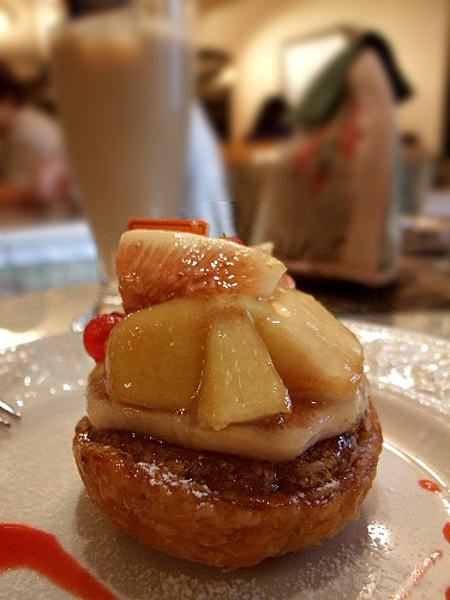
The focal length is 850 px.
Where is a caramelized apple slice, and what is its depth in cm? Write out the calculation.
Position in the image: (238, 373)
Opposite edges: (229, 307), (243, 421)
Apparent span = √((243 - 229)² + (421 - 307)²) = 115 px
True span ≈ 2.7 cm
Distance from the camera = focal length · true span / apparent span = 850 · 2.7 / 115 = 20.0 cm
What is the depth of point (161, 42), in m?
0.40
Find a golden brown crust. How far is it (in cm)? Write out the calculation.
Position in the image: (222, 503)
Opposite edges: (88, 491), (366, 493)
Apparent span = √((366 - 88)² + (493 - 491)²) = 278 px
True span ≈ 6.9 cm
Distance from the camera = focal length · true span / apparent span = 850 · 6.9 / 278 = 21.1 cm
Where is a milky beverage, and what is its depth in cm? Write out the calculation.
Position in the image: (124, 118)
Opposite edges: (114, 276), (121, 12)
Apparent span = √((121 - 114)² + (276 - 12)²) = 264 px
True span ≈ 12.7 cm
Distance from the camera = focal length · true span / apparent span = 850 · 12.7 / 264 = 40.9 cm
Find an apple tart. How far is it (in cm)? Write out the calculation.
Position in the image: (225, 407)
Opposite edges: (162, 232), (277, 553)
Apparent span = √((277 - 162)² + (553 - 232)²) = 341 px
True span ≈ 8.5 cm
Distance from the camera = focal length · true span / apparent span = 850 · 8.5 / 341 = 21.2 cm
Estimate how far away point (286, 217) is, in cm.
50.8
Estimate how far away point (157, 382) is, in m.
0.21
